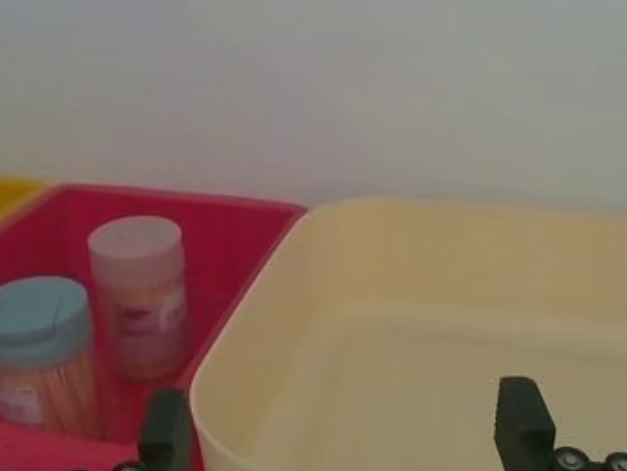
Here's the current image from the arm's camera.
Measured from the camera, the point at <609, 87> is 446 mm away.
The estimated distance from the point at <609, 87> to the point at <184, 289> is 280 mm.
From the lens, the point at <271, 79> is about 495 mm away.
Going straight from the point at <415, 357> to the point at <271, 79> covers 207 mm.
